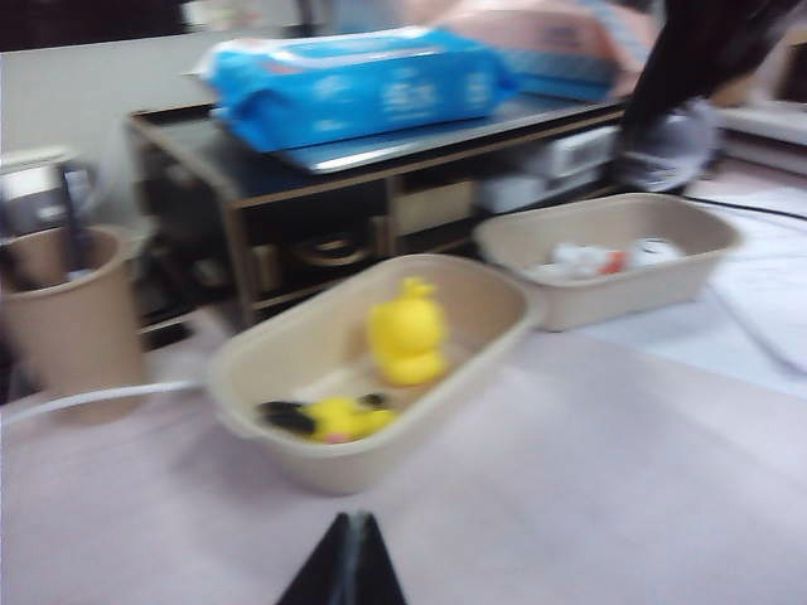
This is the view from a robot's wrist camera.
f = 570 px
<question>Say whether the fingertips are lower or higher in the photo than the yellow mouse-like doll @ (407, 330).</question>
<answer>lower</answer>
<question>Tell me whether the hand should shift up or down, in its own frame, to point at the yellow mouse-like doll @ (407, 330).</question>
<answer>down</answer>
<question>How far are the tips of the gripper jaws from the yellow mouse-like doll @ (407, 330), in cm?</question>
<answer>22.9 cm</answer>
